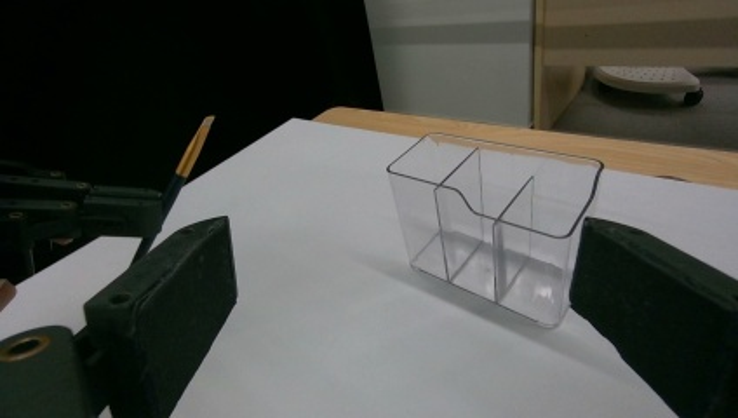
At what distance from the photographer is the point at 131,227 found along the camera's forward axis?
229mm

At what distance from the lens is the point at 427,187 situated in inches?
9.93

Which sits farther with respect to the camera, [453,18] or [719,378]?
[453,18]

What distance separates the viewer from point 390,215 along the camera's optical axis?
39.8 cm

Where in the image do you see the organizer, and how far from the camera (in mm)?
(491, 220), 231 mm

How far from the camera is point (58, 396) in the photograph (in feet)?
0.152

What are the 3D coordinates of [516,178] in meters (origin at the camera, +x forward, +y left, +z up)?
(0.275, -0.108, 0.022)

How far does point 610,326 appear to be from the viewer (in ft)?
0.274

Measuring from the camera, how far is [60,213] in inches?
8.17

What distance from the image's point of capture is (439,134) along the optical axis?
0.297 metres

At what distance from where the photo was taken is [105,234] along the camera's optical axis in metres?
0.225

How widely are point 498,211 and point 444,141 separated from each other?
0.231ft

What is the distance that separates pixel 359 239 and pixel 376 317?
98 mm

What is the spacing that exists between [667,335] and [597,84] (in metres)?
2.139

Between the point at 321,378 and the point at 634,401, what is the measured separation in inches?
7.53

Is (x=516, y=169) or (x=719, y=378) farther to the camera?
(x=516, y=169)

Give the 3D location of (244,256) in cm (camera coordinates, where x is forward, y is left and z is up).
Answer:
(39.7, 13.0, -5.1)

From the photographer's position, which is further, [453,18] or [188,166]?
[453,18]
